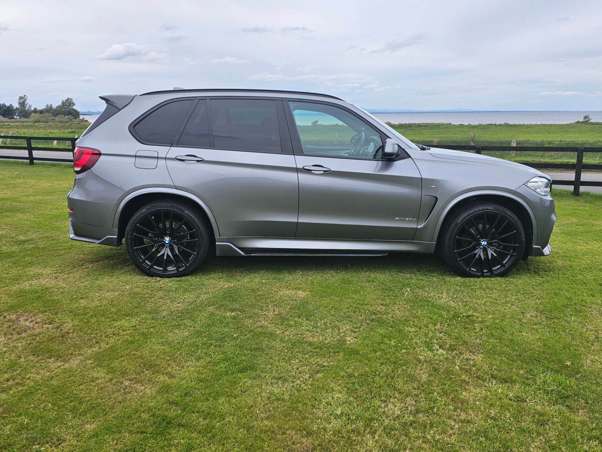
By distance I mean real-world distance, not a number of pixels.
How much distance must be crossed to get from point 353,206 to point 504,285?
1600 mm

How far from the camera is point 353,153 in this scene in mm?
4062

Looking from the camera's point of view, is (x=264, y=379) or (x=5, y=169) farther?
(x=5, y=169)

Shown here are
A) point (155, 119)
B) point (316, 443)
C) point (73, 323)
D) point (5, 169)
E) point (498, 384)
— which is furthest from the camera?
point (5, 169)

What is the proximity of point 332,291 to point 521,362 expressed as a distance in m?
1.59

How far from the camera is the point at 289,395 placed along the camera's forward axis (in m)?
2.29

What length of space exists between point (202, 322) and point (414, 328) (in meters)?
1.58

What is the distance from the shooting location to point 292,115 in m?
4.06

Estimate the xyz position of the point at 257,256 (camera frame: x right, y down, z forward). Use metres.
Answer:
(-0.51, 0.36, 4.85)

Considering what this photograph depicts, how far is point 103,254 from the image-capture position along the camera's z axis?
4867mm

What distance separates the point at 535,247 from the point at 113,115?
14.3 feet

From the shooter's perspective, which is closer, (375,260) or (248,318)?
(248,318)

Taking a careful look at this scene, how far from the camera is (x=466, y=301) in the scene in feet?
11.6

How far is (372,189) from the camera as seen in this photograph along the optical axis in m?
3.96

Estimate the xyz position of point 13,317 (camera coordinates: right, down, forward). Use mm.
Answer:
(-2187, 696, 3152)

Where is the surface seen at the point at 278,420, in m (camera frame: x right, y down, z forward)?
(-0.12, 0.99, 2.10)

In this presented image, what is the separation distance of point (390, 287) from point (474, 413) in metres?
1.72

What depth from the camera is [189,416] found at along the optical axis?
6.93ft

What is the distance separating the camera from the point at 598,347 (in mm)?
2803

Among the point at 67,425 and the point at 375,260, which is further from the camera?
the point at 375,260

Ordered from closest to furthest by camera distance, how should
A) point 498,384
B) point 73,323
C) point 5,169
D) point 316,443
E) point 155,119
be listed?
point 316,443
point 498,384
point 73,323
point 155,119
point 5,169

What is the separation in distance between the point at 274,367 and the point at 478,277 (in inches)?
98.9

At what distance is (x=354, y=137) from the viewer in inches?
161
